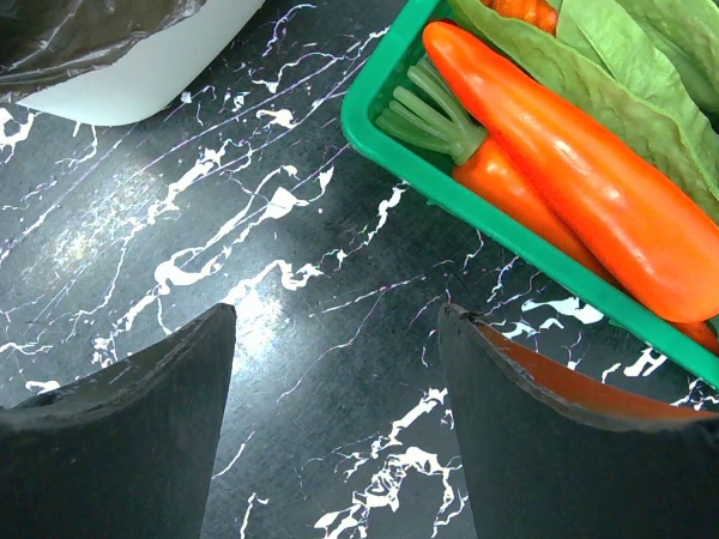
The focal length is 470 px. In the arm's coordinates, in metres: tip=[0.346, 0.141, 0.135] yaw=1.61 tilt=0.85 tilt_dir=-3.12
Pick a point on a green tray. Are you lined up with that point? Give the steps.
Green tray: at (399, 50)
Going straight down, the gripper lands at: (338, 285)
Error right in the image ≈ 0.028 m
Error up in the image ≈ 0.108 m
Image right, in the arm's axes = (cos(yaw), sin(yaw)) = (cos(1.61), sin(1.61)) = (-0.039, 0.999)
Image up, in the arm's axes = (-sin(yaw), cos(yaw)) = (-0.999, -0.039)
Move = error right * image right + error up * image up = 0.028 * (-0.039, 0.999) + 0.108 * (-0.999, -0.039) = (-0.109, 0.024) m
Target = tip + move = (0.346, 0.141) + (-0.109, 0.024) = (0.237, 0.165) m
Length of the move = sqrt((-0.109)^2 + 0.024^2) = 0.112 m
Lined up (within 0.02 m)? 0.112 >= 0.02, so no
